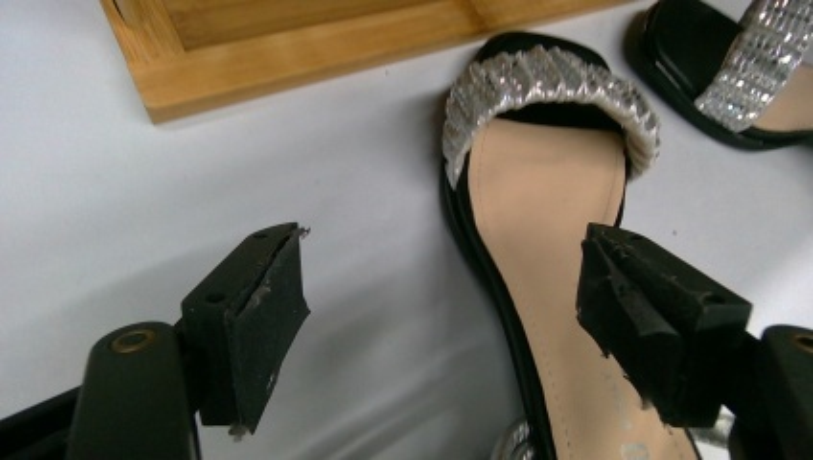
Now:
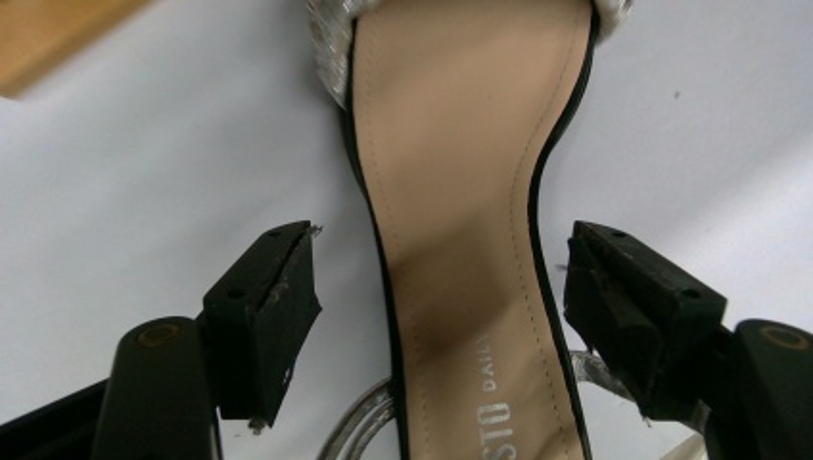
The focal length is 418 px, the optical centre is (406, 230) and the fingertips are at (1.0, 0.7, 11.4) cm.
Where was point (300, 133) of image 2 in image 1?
[405, 206]
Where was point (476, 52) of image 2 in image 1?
[553, 168]
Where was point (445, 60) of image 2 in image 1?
[533, 168]
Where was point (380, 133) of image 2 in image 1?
[491, 208]
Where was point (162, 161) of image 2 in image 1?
[275, 204]
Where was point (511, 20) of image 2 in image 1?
[572, 154]
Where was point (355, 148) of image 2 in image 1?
[470, 217]
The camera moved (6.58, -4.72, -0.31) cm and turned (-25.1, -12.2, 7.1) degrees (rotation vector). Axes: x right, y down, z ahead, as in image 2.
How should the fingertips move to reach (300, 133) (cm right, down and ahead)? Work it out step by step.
Match in image 1: (405, 206)
Lens distortion: small
Corrected for the turn = (405, 206) rotated by (25.1, 12.2, -7.1) degrees = (486, -5)
Disparity in x = 486 - 300 = 186 px
Pixels from centre = 486 - 406 = 80 px
Depth = (focal length * move right - pixels from centre * move ahead) / disparity = (418 * 6.58 - 80 * (-0.31)) / 186 = (2750.44 - (-24.8)) / 186 = 2775.24 / 186 = 14.9 cm
Right of the camera = (x - centre x) * depth / focal length = (300 - 406) * 14.9 / 418 = -3.8 cm
Down from the camera = (y - centre y) * depth / focal length = (133 - 230) * 14.9 / 418 = -3.5 cm
From the fingertips = (right, down, depth) - fingertips = (-3.8, -3.5, 14.9) - (1.0, 0.7, 11.4) = (-4.8, -4.2, 3.5) cm
Between the fingers? no
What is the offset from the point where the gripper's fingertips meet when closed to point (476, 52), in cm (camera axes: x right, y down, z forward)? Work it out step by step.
Match in image 1: (553, 168)
Lens distortion: small
Corrected for the turn = (553, 168) rotated by (25.1, 12.2, -7.1) degrees = (684, -103)
Disparity in x = 684 - 476 = 208 px
Pixels from centre = 684 - 406 = 278 px
Depth = (focal length * move right - pixels from centre * move ahead) / disparity = (418 * 6.58 - 278 * (-0.31)) / 208 = (2750.44 - (-86.18)) / 208 = 2836.62 / 208 = 13.6 cm
Right of the camera = (x - centre x) * depth / focal length = (476 - 406) * 13.6 / 418 = 2.3 cm
Down from the camera = (y - centre y) * depth / focal length = (52 - 230) * 13.6 / 418 = -5.8 cm
From the fingertips = (right, down, depth) - fingertips = (2.3, -5.8, 13.6) - (1.0, 0.7, 11.4) = (1.3, -6.5, 2.2) cm
Between the fingers? no
